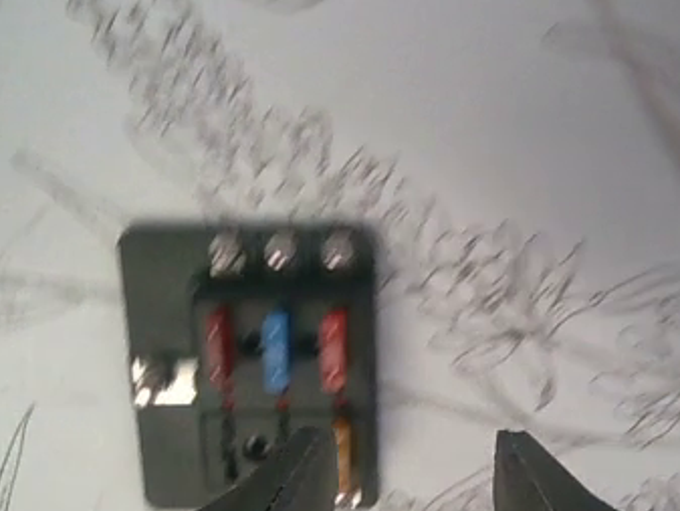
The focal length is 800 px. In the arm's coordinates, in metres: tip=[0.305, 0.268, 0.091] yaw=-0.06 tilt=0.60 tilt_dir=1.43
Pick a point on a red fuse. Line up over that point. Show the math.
Red fuse: pixel (331, 338)
Going straight down, the gripper lands at: (391, 333)
Gap right in the picture ≈ -0.015 m
Gap up in the picture ≈ 0.006 m
Picture right, in the arm's axes = (cos(yaw), sin(yaw)) = (cos(-0.06), sin(-0.06)) = (0.998, -0.060)
Picture up, in the arm's axes = (-sin(yaw), cos(yaw)) = (0.060, 0.998)
Move = gap right × picture right + gap up × picture up = -0.015 × (0.998, -0.060) + 0.006 × (0.060, 0.998) = (-0.015, 0.007) m
Goal = tip + move = (0.305, 0.268) + (-0.015, 0.007) = (0.290, 0.275) m
Length of the move = √((-0.015)² + 0.007²) = 0.017 m
Lined up before the move (within 0.02 m)? 0.017 < 0.02, so yes
